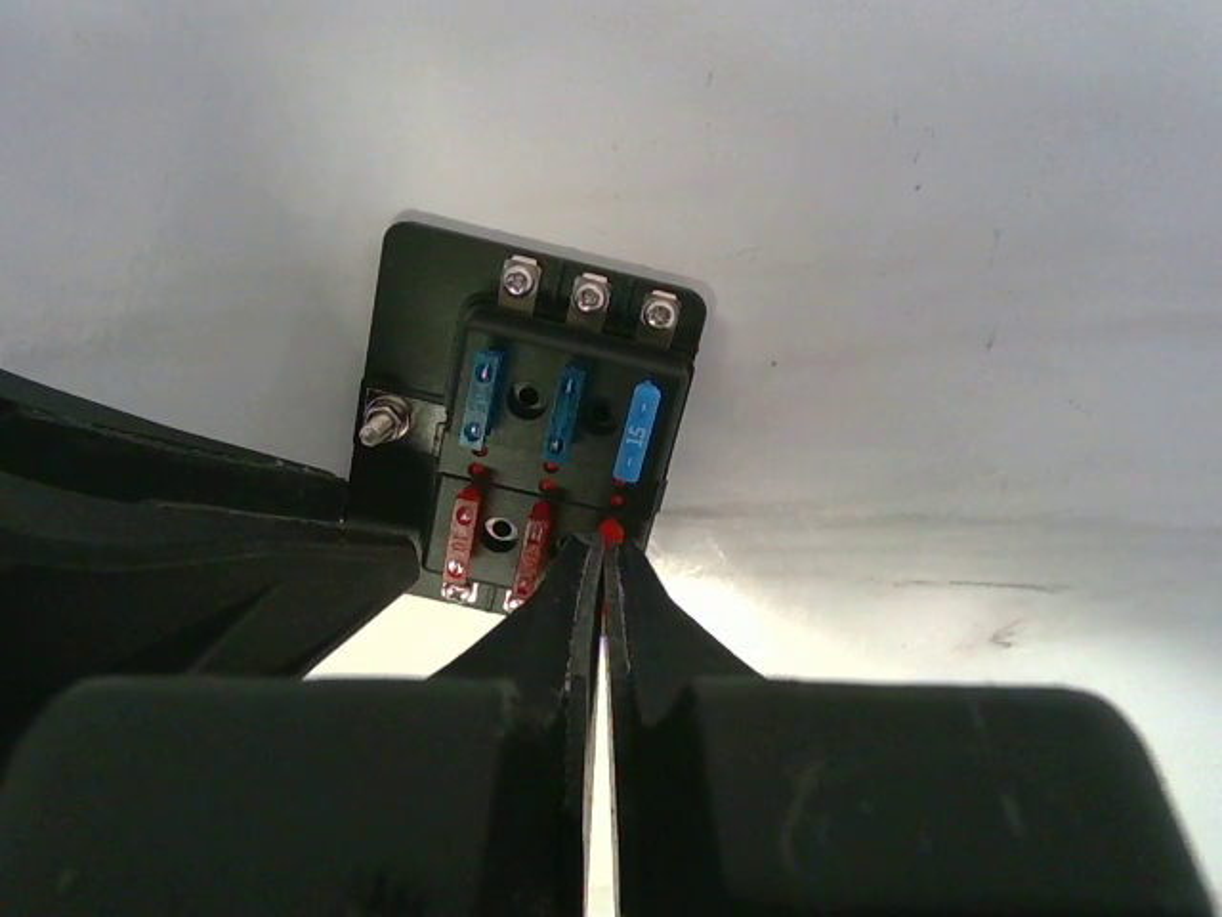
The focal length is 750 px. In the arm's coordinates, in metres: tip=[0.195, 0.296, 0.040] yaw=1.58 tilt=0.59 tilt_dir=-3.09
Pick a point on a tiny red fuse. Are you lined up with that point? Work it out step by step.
Tiny red fuse: at (464, 516)
Spot straight below the gripper: (594, 518)
Gap right in the image ≈ -0.029 m
Gap up in the image ≈ 0.001 m
Image right, in the arm's axes = (cos(yaw), sin(yaw)) = (cos(1.58), sin(1.58)) = (-0.009, 1.000)
Image up, in the arm's axes = (-sin(yaw), cos(yaw)) = (-1.000, -0.009)
Move = gap right × image right + gap up × image up = -0.029 × (-0.009, 1.000) + 0.001 × (-1.000, -0.009) = (-0.001, -0.029) m
Goal = tip + move = (0.195, 0.296) + (-0.001, -0.029) = (0.194, 0.267) m
Length of the move = √((-0.001)² + (-0.029)²) = 0.029 m
Lined up (within 0.02 m)? 0.029 ≥ 0.02, so no
